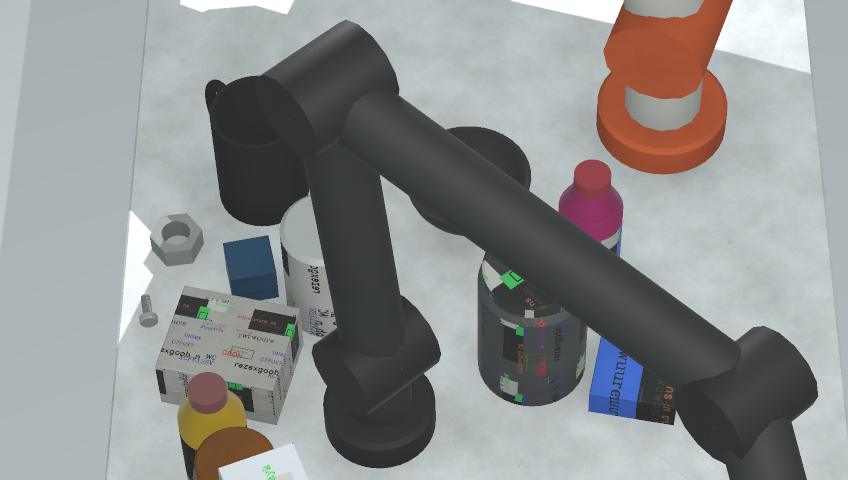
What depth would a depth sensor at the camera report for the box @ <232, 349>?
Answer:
7.0 ft
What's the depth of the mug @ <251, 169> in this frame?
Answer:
7.3 ft
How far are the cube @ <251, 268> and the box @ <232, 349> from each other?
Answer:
0.3 ft
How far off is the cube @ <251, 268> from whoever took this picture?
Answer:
7.2 ft
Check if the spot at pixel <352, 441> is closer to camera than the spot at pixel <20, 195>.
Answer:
yep
